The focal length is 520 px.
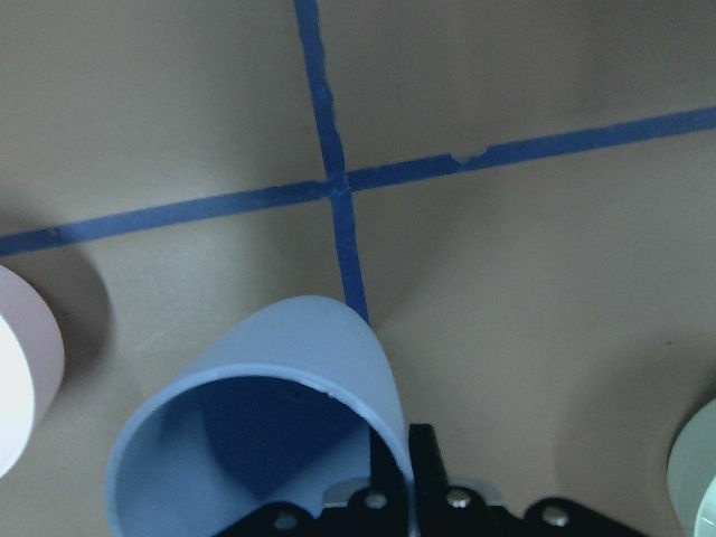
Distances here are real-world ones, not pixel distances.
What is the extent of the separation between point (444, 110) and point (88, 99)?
0.160 metres

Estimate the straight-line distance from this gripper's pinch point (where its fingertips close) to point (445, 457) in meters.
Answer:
0.128

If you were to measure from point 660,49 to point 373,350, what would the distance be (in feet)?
0.600

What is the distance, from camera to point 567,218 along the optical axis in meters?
0.245

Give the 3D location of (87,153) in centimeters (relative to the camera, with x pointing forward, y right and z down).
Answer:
(23.8, -12.6, -5.4)

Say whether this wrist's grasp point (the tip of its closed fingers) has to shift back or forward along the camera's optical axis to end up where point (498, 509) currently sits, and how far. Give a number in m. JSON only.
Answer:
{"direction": "back", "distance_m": 0.044}

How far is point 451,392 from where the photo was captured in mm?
268

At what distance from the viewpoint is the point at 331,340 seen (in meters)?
0.166

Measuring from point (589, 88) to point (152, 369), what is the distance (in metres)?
0.248

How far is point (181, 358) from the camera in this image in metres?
0.263

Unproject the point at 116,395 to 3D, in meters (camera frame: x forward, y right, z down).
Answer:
(0.267, -0.125, 0.064)

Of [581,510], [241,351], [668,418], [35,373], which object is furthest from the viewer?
[668,418]

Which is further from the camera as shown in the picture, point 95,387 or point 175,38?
point 95,387

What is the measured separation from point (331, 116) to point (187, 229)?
86 mm

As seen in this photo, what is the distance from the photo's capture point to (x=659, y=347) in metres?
0.261

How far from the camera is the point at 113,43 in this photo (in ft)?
0.745

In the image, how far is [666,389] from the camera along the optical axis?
267 mm

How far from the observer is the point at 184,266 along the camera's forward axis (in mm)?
251

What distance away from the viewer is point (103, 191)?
0.242 m

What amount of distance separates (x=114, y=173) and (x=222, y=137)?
0.176 feet

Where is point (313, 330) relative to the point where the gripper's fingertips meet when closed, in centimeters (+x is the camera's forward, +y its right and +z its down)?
(1.4, -2.8, -3.7)

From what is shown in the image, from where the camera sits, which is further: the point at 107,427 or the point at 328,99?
the point at 107,427

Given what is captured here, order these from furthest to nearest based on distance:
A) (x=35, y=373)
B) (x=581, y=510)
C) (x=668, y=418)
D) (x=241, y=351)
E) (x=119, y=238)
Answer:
(x=668, y=418) > (x=119, y=238) > (x=35, y=373) > (x=241, y=351) > (x=581, y=510)

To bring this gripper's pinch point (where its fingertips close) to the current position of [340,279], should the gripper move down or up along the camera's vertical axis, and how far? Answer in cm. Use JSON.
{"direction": "up", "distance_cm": 5.3}

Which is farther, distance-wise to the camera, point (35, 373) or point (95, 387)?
point (95, 387)

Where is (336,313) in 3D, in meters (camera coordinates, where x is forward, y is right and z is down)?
(0.219, -0.010, 0.018)

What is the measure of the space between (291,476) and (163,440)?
53 millimetres
